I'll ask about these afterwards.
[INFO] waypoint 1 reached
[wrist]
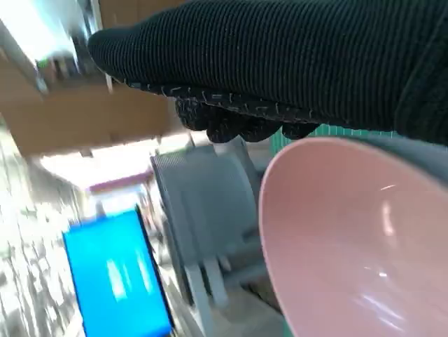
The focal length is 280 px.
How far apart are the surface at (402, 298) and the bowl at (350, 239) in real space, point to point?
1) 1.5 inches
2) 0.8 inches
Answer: 1
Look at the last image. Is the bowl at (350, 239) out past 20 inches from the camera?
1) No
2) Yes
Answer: 1
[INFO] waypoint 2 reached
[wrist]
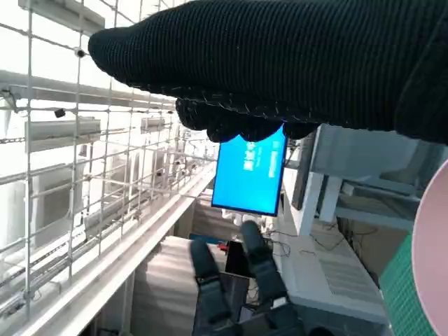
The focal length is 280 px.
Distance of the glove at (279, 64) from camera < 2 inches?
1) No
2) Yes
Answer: 1
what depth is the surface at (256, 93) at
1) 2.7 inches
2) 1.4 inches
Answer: 1
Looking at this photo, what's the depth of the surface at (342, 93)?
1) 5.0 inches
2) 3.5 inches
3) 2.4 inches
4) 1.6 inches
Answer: 3
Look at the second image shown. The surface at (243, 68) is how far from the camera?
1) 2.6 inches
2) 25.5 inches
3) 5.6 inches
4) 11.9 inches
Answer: 1
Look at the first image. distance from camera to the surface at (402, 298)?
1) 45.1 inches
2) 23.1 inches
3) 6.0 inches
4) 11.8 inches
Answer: 3
